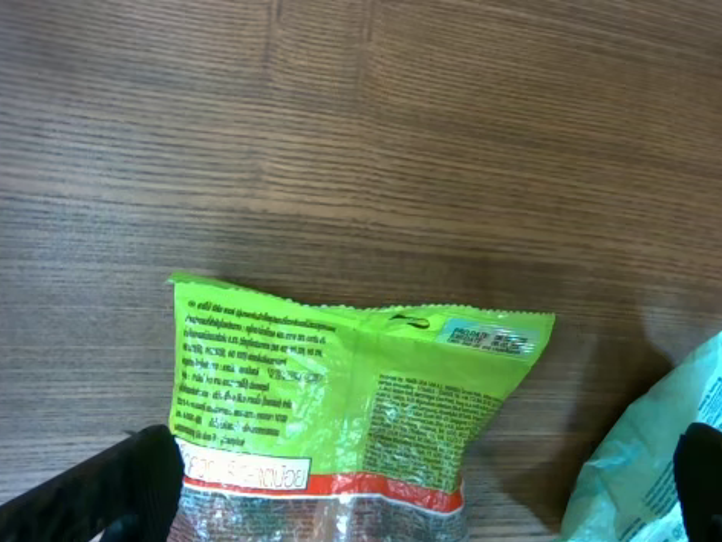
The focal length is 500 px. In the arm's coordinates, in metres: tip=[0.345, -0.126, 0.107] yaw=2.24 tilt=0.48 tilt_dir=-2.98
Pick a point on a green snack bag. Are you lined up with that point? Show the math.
Green snack bag: pixel (335, 398)
Spot straight below the gripper: (368, 358)
Error right in the picture ≈ -0.012 m
Error up in the picture ≈ -0.015 m
Picture right, in the arm's axes = (cos(yaw), sin(yaw)) = (cos(2.24), sin(2.24)) = (-0.620, 0.784)
Picture up, in the arm's axes = (-sin(yaw), cos(yaw)) = (-0.784, -0.620)
Move = error right × picture right + error up × picture up = -0.012 × (-0.620, 0.784) + (-0.015) × (-0.784, -0.620) = (0.019, 0.000) m
Target = tip + move = (0.345, -0.126) + (0.019, 0.000) = (0.364, -0.126) m
Distance to move = √(0.019² + 0.000²) = 0.019 m
Lined up (within 0.02 m)? 0.019 < 0.02, so yes
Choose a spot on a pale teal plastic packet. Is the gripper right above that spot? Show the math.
Pale teal plastic packet: pixel (624, 510)
Spot straight below the gripper: (368, 358)
Error right in the picture ≈ 0.112 m
Error up in the picture ≈ -0.072 m
Picture right, in the arm's axes = (cos(yaw), sin(yaw)) = (cos(2.24), sin(2.24)) = (-0.620, 0.784)
Picture up, in the arm's axes = (-sin(yaw), cos(yaw)) = (-0.784, -0.620)
Move = error right × picture right + error up × picture up = 0.112 × (-0.620, 0.784) + (-0.072) × (-0.784, -0.620) = (-0.013, 0.132) m
Target = tip + move = (0.345, -0.126) + (-0.013, 0.132) = (0.332, 0.006) m
Distance to move = √((-0.013)² + 0.132²) = 0.133 m
Lined up (within 0.02 m)? 0.133 ≥ 0.02, so no
